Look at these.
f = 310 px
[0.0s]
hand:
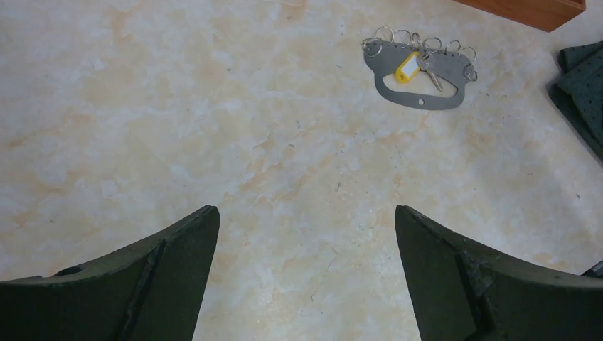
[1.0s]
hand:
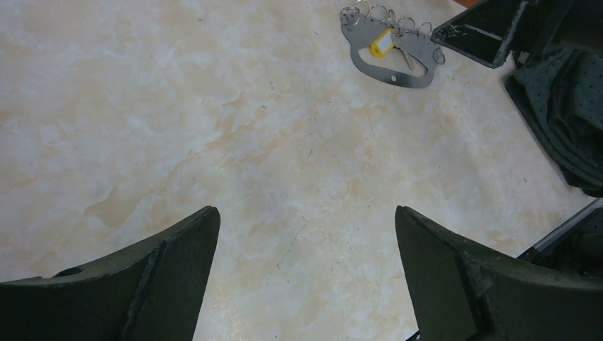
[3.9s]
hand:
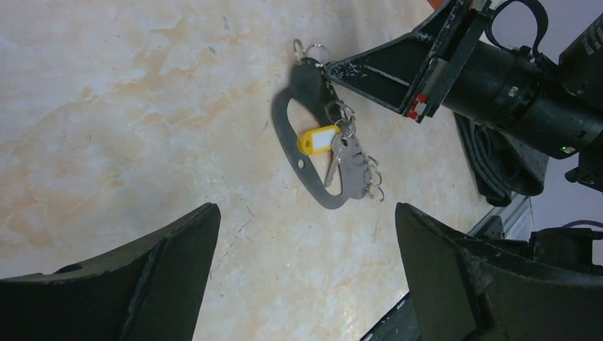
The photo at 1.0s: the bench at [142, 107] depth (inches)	11.0
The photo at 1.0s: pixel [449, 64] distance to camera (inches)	16.8
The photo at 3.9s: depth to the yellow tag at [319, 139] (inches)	11.0
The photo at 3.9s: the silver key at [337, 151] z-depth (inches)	11.7
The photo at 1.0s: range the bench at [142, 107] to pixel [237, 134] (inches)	3.5
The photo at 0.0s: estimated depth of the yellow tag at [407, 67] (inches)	15.1
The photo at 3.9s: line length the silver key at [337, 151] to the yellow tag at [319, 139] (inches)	1.1
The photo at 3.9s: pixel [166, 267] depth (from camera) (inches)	3.7
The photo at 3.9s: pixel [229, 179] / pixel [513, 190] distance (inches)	20.2
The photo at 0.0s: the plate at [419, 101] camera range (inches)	15.1
